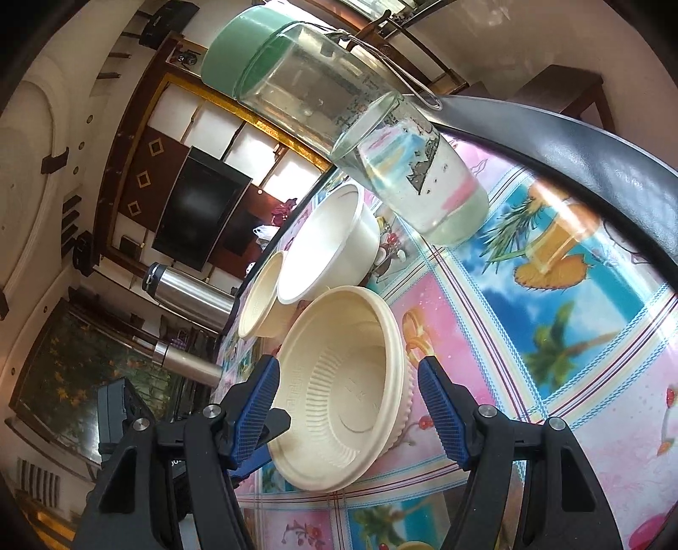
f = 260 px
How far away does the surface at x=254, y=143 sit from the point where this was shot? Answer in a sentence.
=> The surface at x=254, y=143 lies at roughly 200.9 centimeters from the camera.
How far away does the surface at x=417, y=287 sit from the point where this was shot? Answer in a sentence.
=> The surface at x=417, y=287 lies at roughly 19.7 centimeters from the camera.
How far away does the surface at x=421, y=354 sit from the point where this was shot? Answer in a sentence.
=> The surface at x=421, y=354 lies at roughly 16.4 centimeters from the camera.
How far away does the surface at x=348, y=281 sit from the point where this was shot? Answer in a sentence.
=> The surface at x=348, y=281 lies at roughly 24.1 centimeters from the camera.
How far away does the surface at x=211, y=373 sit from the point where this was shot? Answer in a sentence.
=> The surface at x=211, y=373 lies at roughly 57.4 centimeters from the camera.
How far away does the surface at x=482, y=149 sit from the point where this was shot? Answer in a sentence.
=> The surface at x=482, y=149 lies at roughly 19.4 centimeters from the camera.
